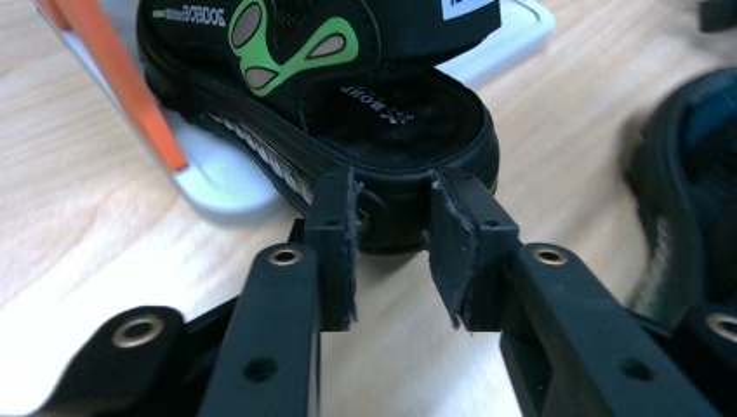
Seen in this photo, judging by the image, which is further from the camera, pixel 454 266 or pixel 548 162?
pixel 548 162

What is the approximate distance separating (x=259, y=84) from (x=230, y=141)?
0.044 metres

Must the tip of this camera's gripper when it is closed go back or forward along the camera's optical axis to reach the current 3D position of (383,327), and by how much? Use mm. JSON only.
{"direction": "forward", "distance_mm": 23}

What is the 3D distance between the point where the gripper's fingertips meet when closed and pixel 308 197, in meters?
0.027

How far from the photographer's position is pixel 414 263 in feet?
0.476

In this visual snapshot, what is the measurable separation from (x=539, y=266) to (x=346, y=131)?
2.56 inches

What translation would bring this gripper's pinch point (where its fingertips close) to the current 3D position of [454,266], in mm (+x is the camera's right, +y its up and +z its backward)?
(15, -18, 21)

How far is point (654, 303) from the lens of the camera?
5.06 inches

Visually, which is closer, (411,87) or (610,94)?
(411,87)

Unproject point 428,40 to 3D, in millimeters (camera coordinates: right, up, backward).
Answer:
(16, 45, -101)

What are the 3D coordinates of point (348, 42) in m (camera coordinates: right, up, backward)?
(-0.005, 0.041, -0.093)

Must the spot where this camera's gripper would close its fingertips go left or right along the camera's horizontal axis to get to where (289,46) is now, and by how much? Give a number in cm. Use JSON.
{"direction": "left", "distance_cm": 2.6}

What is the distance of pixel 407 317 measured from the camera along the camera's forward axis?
0.438 feet

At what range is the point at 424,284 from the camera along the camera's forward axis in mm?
141

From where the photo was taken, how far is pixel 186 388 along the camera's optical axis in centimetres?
6.0

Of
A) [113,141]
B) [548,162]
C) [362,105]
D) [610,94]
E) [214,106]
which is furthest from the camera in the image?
[610,94]

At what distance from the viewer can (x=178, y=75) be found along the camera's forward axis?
14.2 centimetres

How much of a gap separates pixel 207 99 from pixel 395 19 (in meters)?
0.078

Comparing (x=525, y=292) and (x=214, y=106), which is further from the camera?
(x=214, y=106)

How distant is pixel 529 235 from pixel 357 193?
94 mm

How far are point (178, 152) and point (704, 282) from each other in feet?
0.604

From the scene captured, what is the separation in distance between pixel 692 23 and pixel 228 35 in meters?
0.345

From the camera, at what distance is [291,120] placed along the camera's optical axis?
0.114 m

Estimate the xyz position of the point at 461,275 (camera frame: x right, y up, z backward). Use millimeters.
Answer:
(20, -15, -83)

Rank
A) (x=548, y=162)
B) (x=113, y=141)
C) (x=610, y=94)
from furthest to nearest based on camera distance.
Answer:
1. (x=610, y=94)
2. (x=548, y=162)
3. (x=113, y=141)

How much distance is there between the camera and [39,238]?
0.134 meters

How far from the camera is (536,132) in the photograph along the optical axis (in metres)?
0.195
